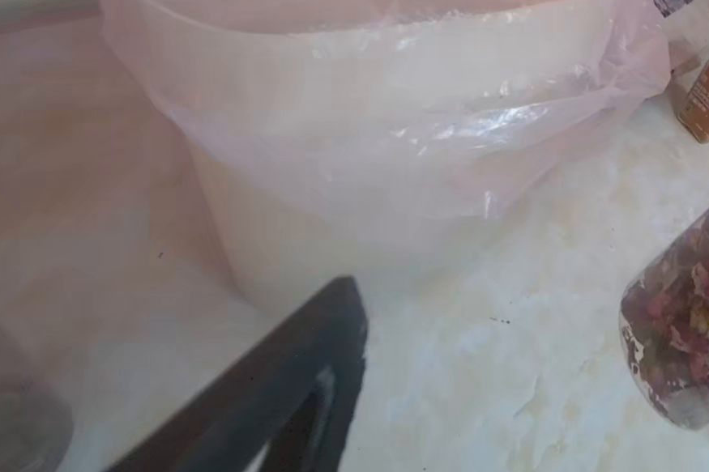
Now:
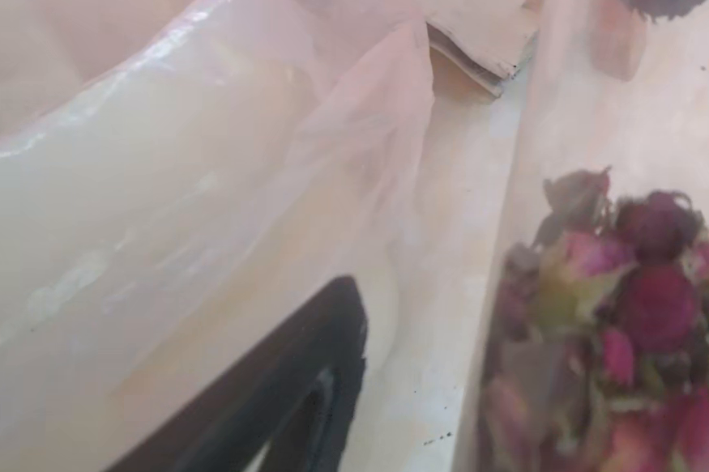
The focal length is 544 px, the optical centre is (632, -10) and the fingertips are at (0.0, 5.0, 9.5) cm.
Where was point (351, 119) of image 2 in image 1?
[638, 74]
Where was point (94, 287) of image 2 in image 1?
[521, 92]
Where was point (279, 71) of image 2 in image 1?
[618, 28]
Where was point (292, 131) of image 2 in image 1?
[614, 65]
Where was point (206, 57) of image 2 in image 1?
[612, 6]
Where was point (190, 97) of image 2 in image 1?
[597, 22]
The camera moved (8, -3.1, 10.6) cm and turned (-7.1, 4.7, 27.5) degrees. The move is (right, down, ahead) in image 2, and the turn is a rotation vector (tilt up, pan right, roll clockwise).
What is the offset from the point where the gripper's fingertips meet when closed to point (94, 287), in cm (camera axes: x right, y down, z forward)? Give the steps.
Match in image 1: (521, 92)
Lens distortion: small
With the camera's turn undone = (521, 92) rotated by (7.1, -4.7, -27.5) degrees = (522, 77)
Parallax in x = 522 - 94 = 428 px
Pixels from centre = 522 - 632 = -110 px
Depth = (focal length * move right - pixels from centre * move ahead) / parallax = (544 * 8 - (-110) * 10.6) / 428 = (4352 - (-1166)) / 428 = 5518 / 428 = 12.9 cm
Right of the camera: about -12.8 cm
Down from the camera: about 6.6 cm
From the fingertips = (right, down, depth) - fingertips = (-12.8, 6.6, 12.9) - (0.0, 5.0, 9.5) = (-12.8, 1.6, 3.4) cm
If I closed now, would that point be between the fingertips? no
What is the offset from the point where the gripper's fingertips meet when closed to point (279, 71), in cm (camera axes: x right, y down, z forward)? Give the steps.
Match in image 1: (618, 28)
Lens distortion: small
With the camera's turn undone = (618, 28) rotated by (7.1, -4.7, -27.5) degrees = (578, -24)
Parallax in x = 578 - 279 = 299 px
Pixels from centre = 578 - 632 = -54 px
Depth = (focal length * move right - pixels from centre * move ahead) / parallax = (544 * 8 - (-54) * 10.6) / 299 = (4352 - (-572.4)) / 299 = 4924.4 / 299 = 16.5 cm
Right of the camera: about -10.7 cm
Down from the camera: about 2.3 cm
From the fingertips = (right, down, depth) - fingertips = (-10.7, 2.3, 16.5) - (0.0, 5.0, 9.5) = (-10.7, -2.7, 7.0) cm
If I closed now, would that point be between the fingertips? no
